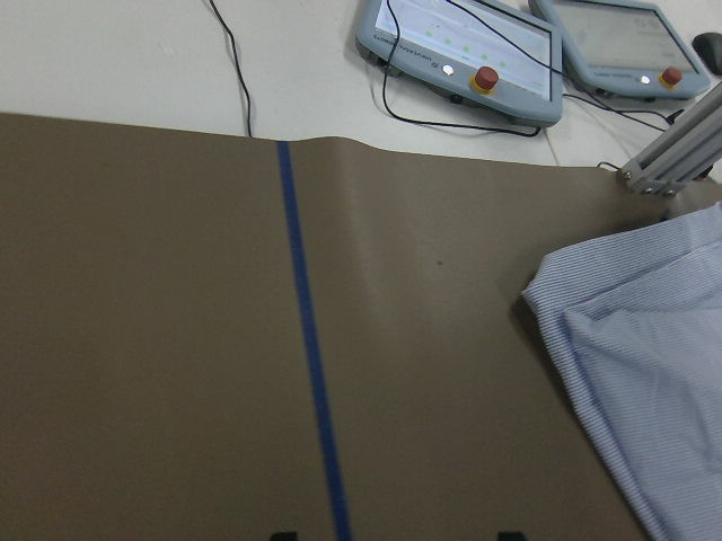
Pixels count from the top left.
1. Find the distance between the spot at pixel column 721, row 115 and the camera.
Maybe 46.9 cm.
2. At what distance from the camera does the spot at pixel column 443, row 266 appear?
Approximately 43.9 cm.
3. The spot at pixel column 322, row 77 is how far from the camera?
Somewhere near 55.8 cm.
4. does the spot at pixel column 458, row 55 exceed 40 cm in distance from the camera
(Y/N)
Y
